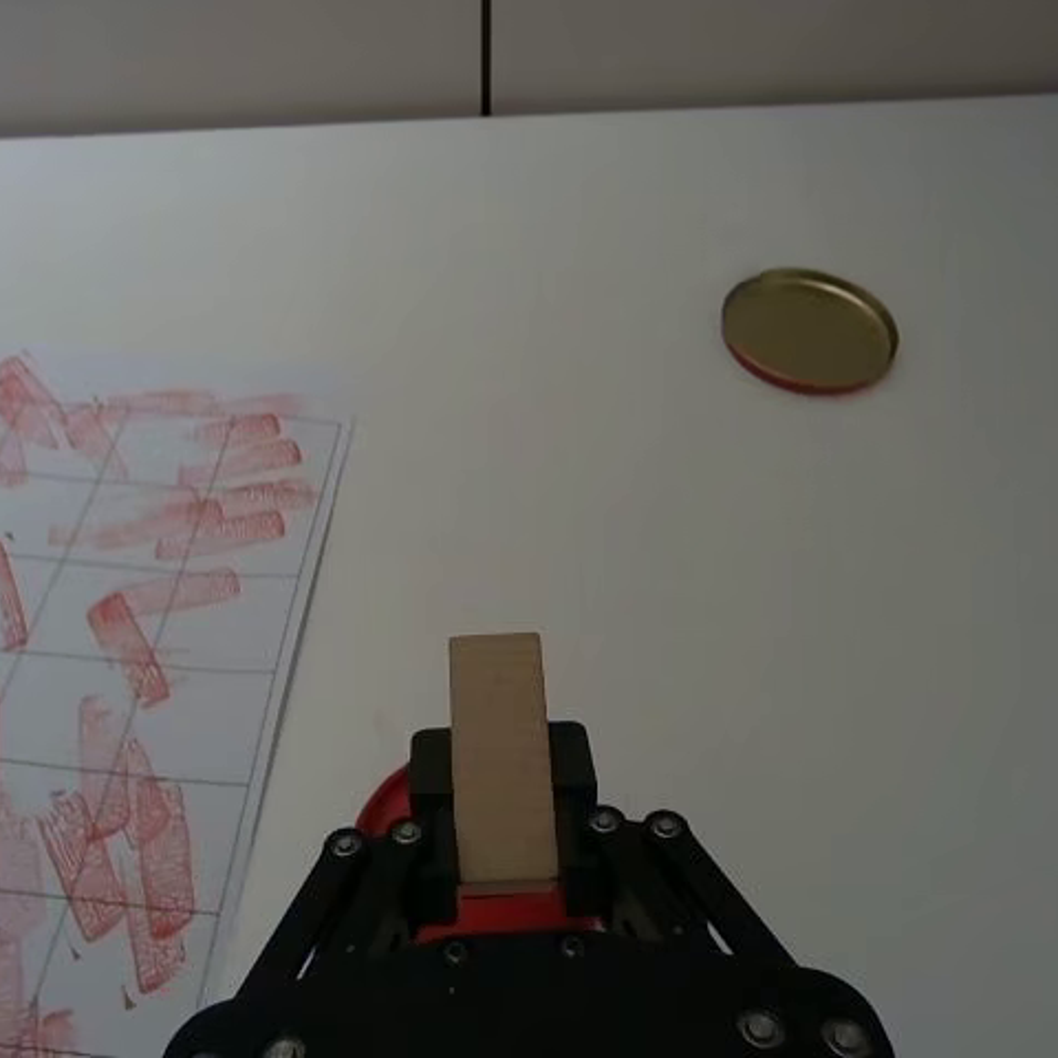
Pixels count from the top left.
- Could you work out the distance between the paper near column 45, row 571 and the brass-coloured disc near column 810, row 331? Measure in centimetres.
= 28.5
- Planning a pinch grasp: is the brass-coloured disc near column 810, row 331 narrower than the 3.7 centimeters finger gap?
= no
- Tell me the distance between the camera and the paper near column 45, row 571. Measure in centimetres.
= 27.4
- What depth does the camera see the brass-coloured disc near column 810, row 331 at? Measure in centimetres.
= 33.1
